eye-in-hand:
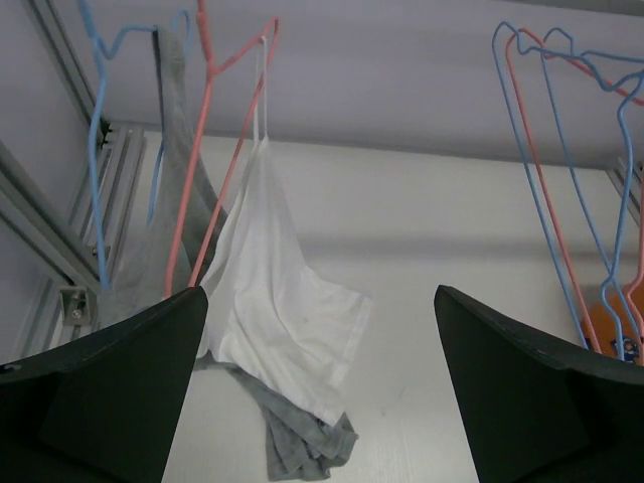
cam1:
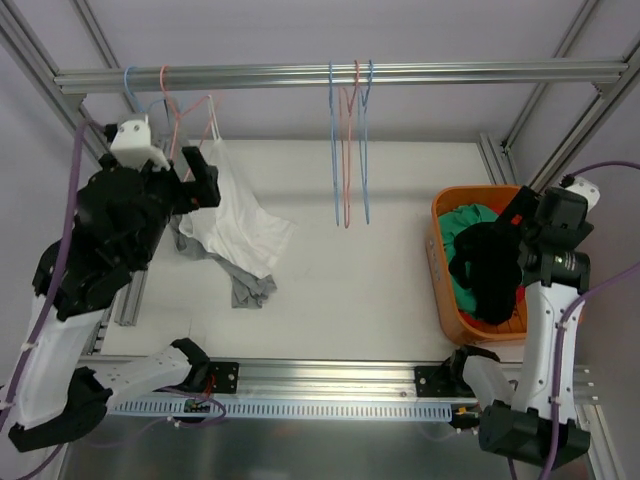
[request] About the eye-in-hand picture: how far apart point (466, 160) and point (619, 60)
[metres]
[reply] I get 0.294 m.
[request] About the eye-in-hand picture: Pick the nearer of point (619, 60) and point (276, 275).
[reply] Pretty sure it's point (276, 275).
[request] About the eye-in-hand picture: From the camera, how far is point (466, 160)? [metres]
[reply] It's about 0.824 m away.
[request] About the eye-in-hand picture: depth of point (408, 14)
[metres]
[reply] The depth is 0.587 m.
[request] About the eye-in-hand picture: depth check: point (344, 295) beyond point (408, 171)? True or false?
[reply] False.
